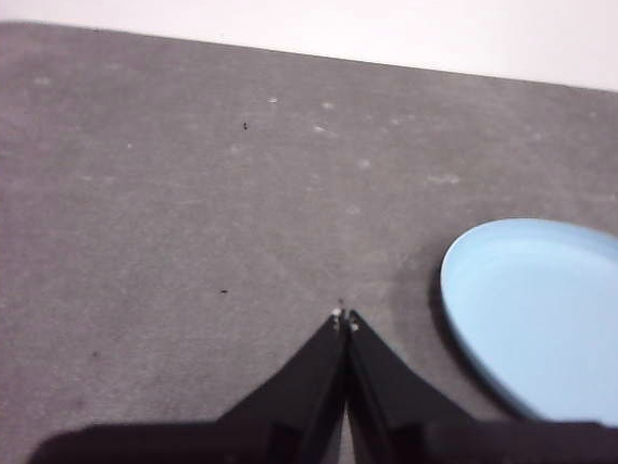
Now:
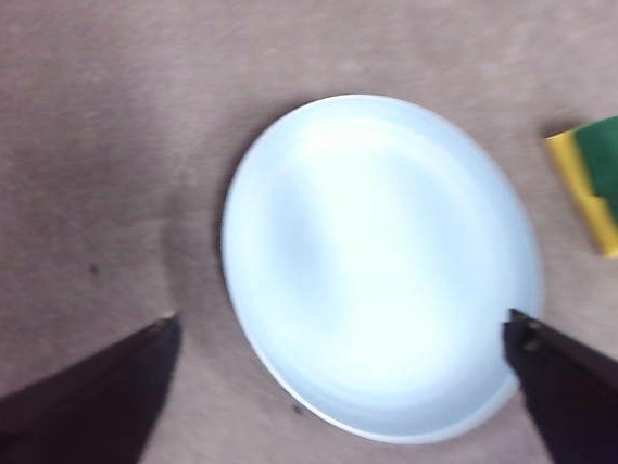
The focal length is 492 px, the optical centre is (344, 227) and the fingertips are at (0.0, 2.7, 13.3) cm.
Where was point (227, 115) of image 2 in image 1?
[438, 237]
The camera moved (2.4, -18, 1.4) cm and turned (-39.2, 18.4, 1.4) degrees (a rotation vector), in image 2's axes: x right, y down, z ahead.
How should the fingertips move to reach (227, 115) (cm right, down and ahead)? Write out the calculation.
Match in image 1: (438, 237)
Lens distortion: small
Without the rotation = (438, 237) rotated by (39.2, -18.4, -1.4) degrees = (270, -160)
Shift in y = -160 - 115 = -275 px
Pixels from centre = -160 - 227 = -387 px
Depth = (focal length * move down - pixels from centre * move ahead) / shift = (492 * (-18) - (-387) * 1.4) / (-275) = (-8856 - (-541.8)) / (-275) = -8314.2 / (-275) = 30.2 cm
Right of the camera = (x - centre x) * depth / focal length = (227 - 344) * 30.2 / 492 = -7.2 cm
Down from the camera = (y - centre y) * depth / focal length = (115 - 227) * 30.2 / 492 = -6.9 cm
Offset = (right, down, depth) - fingertips = (-7.2, -6.9, 30.2) - (0.0, 2.7, 13.3) = (-7.2, -9.6, 16.9) cm
Would closing now pinch that exact spot? no
